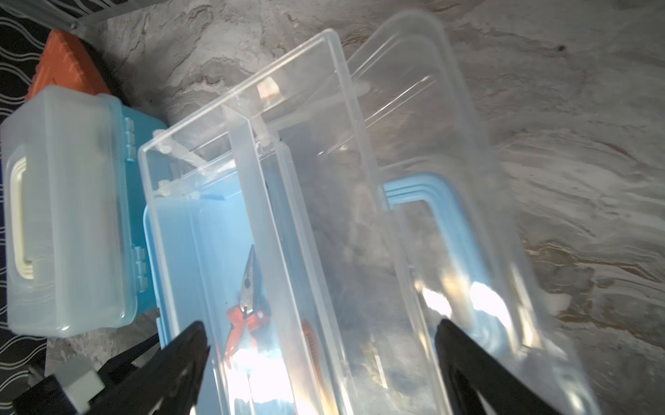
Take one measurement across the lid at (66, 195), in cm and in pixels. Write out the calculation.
True size ≈ 25.4 cm
Opposite edges: (62, 88), (73, 334)
Size in the image = √((73 - 62)² + (334 - 88)²) = 246 px
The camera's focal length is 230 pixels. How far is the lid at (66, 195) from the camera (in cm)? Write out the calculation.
Distance = focal length · true size / size in the image = 230 · 25.4 / 246 = 23.7 cm
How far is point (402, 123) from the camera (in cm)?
22.3
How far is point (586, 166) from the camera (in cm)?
17.3
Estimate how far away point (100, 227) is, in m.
0.268
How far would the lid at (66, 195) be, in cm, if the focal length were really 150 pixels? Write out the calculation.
Distance = focal length · true size / size in the image = 150 · 25.4 / 246 = 15.5 cm
